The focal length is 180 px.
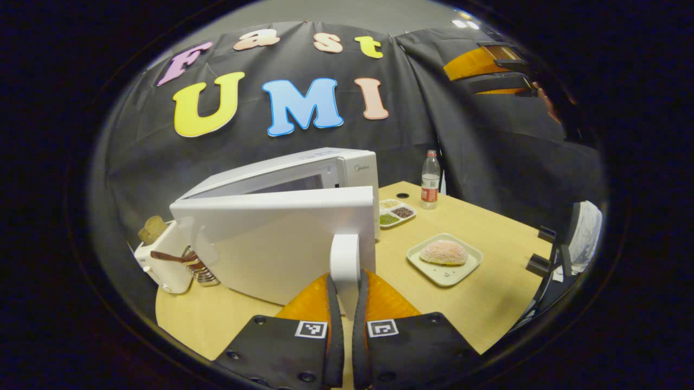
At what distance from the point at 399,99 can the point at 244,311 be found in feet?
4.097

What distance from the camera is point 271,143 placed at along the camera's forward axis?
0.640m

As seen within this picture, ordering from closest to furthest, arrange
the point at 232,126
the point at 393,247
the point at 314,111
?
the point at 393,247
the point at 232,126
the point at 314,111

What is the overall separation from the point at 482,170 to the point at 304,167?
3.493 feet

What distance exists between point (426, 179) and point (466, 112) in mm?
713

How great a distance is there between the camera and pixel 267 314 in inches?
9.98

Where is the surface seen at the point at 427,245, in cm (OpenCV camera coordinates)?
(21.6, 14.0, 40.6)

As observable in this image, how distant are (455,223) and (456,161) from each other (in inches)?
22.09

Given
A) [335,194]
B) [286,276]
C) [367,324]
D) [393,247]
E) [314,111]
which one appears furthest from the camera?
[314,111]

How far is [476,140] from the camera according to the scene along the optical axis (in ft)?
2.545

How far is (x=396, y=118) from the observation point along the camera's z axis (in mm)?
876

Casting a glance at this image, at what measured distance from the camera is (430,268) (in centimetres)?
33.3

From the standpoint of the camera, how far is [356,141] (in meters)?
0.816

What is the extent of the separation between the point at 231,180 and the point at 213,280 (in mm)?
329

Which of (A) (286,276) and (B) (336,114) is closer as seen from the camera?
(A) (286,276)

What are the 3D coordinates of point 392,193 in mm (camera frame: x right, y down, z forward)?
(215, -25, 767)

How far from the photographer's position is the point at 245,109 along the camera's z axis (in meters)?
0.525

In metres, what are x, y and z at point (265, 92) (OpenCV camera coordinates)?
(-0.334, -0.505, 0.536)

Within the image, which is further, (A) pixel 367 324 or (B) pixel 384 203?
(B) pixel 384 203

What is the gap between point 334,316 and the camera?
7.5 centimetres

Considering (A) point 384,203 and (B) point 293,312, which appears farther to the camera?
(A) point 384,203

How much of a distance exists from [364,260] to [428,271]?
10.60 inches

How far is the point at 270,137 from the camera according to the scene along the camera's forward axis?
62.6 centimetres
